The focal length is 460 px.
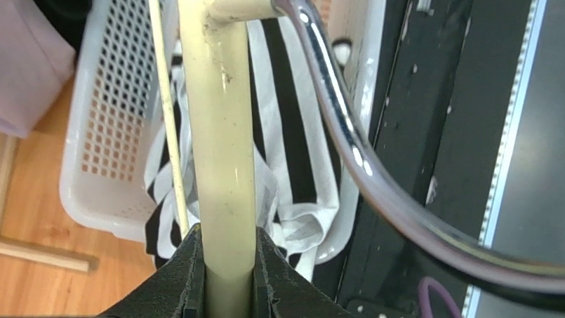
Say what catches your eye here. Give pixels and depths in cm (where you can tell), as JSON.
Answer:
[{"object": "striped cloth", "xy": [278, 125], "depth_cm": 40.8}, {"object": "cream bar", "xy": [226, 136], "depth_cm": 9.3}, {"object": "metal hook", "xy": [336, 125]}]

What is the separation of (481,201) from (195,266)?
0.424 meters

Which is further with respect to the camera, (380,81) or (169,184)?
(380,81)

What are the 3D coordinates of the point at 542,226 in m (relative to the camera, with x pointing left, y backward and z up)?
(-0.248, -0.462, -0.066)

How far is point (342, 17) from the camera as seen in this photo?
19.69 inches

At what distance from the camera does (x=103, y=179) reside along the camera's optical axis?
1.450 feet

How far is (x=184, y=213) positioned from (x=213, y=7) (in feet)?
0.740

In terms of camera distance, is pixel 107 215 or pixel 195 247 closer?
pixel 195 247

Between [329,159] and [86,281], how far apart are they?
319mm

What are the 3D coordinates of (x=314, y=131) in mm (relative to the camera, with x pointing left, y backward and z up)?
(-25, -385, 22)

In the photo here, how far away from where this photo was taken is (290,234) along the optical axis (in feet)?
1.111

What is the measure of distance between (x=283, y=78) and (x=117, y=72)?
0.172 m

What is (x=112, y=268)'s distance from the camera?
0.490m

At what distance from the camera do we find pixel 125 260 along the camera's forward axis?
0.491m

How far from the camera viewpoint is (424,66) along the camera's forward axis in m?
0.499

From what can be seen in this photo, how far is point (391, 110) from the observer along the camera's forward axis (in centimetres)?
49.4

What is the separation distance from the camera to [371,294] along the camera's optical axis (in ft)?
1.529

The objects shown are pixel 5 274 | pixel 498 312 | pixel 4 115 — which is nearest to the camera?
pixel 4 115
